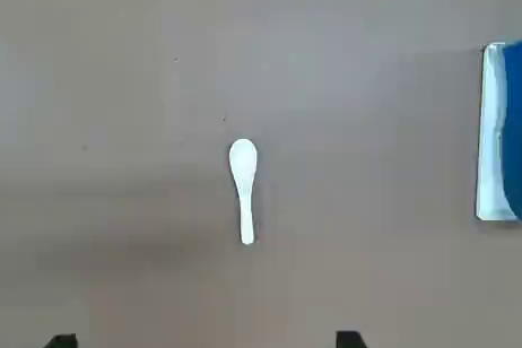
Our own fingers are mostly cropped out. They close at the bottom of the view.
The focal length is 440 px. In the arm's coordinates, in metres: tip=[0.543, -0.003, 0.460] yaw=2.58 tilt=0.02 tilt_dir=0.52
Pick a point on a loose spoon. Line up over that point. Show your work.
Loose spoon: at (244, 190)
Going straight down, the gripper lands at: (233, 177)
Gap right in the image ≈ 0.015 m
Gap up in the image ≈ -0.016 m
Image right, in the arm's axes = (cos(yaw), sin(yaw)) = (cos(2.58), sin(2.58)) = (-0.846, 0.533)
Image up, in the arm's axes = (-sin(yaw), cos(yaw)) = (-0.533, -0.846)
Move = gap right · image right + gap up · image up = 0.015 · (-0.846, 0.533) + (-0.016) · (-0.533, -0.846) = (-0.004, 0.022) m
Goal = tip + move = (0.543, -0.003) + (-0.004, 0.022) = (0.539, 0.019) m
Distance to move = √((-0.004)² + 0.022²) = 0.022 m
Already lined up (within 0.02 m)? 0.022 ≥ 0.02, so no
